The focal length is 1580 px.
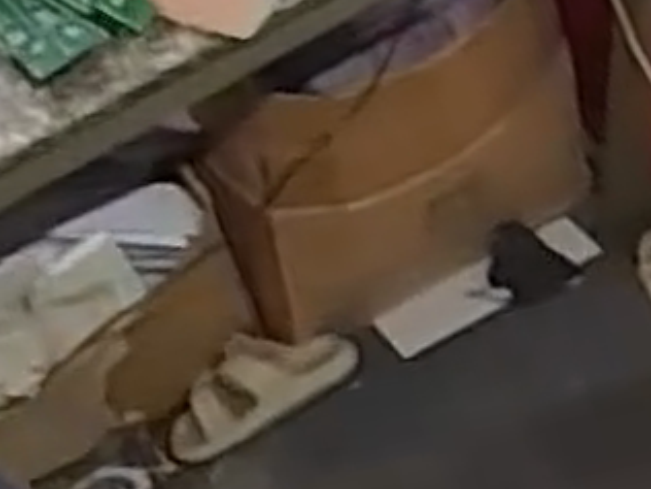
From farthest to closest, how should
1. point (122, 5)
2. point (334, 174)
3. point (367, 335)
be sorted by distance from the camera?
point (367, 335) > point (334, 174) > point (122, 5)

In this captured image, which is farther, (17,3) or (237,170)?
(237,170)

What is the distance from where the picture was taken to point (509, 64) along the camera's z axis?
1.908m

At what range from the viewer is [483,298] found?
7.049ft

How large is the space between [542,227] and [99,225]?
625mm

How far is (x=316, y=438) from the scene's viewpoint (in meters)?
2.189

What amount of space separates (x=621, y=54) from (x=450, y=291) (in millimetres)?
422

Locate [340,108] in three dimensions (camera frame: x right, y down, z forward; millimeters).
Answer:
(18, -156, 1812)

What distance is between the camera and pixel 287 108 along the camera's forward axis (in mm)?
1854

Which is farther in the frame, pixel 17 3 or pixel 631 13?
pixel 631 13

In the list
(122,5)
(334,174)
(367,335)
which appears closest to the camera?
(122,5)

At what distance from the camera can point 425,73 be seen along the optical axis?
1842 millimetres

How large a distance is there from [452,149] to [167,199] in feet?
1.152

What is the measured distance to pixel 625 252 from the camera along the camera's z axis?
2158 millimetres

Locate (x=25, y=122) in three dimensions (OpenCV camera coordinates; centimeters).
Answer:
(-26.5, -10.8, 141.8)

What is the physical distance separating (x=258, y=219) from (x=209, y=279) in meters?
0.124

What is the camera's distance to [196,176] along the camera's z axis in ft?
6.366

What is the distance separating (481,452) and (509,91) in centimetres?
48.8

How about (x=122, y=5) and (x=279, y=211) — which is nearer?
(x=122, y=5)

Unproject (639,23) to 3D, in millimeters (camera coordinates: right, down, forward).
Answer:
(378, -266, 1884)

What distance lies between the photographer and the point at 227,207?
187.9cm

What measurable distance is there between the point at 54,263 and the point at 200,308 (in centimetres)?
24.7

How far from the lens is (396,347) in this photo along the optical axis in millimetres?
2136
